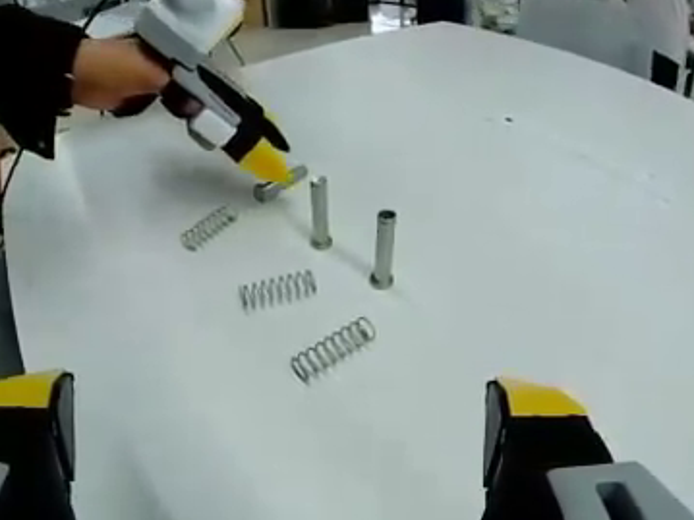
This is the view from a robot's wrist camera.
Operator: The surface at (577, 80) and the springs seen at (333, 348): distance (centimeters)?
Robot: Looks like 75.6 centimeters.
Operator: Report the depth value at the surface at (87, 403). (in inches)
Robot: About 8.1 inches.
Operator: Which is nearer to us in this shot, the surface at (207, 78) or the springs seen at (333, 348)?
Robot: Going with the springs seen at (333, 348).
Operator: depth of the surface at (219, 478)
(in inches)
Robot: Around 7.2 inches.
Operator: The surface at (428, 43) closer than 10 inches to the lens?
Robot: No.
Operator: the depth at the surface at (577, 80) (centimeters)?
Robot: 67.6 centimeters, roughly.
